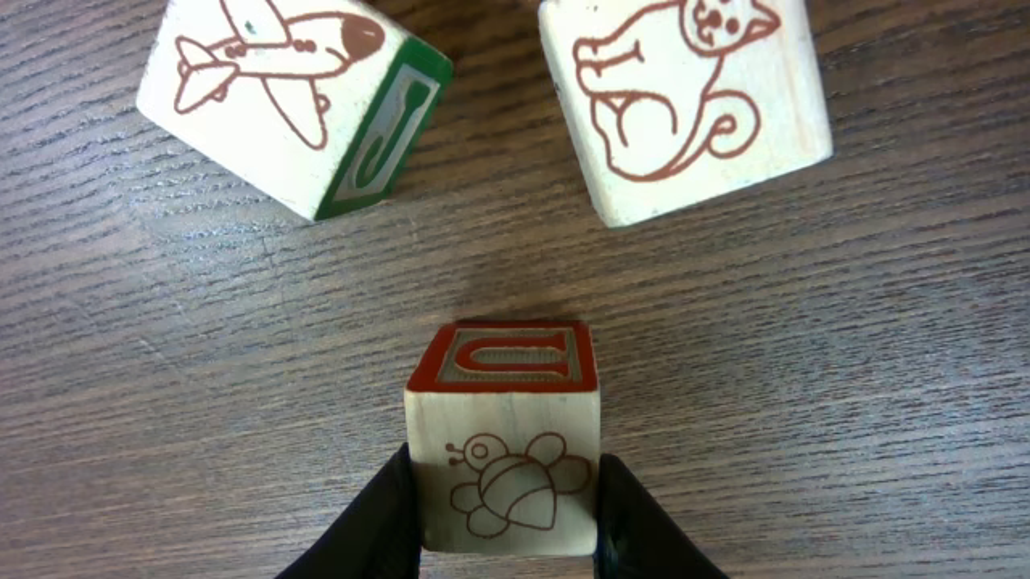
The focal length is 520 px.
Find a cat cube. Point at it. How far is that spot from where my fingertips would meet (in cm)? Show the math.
Where the fingertips would meet: pixel (508, 479), depth ≈ 9.5 cm
Cat cube: pixel (684, 74), depth ≈ 6.4 cm
Forward = object depth - fingertip depth = 6.4 - 9.5 = -3.1 cm
Right of the fingertips ≈ 2.2 cm
Down from the fingertips ≈ -6.1 cm
Straight-line distance = √(forward² + right² + down²) = √((-3.1)² + 2.2² + (-6.1)²) = 7.2 cm
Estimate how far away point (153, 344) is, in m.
0.118
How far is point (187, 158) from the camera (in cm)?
10.5
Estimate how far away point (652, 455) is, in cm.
11.2
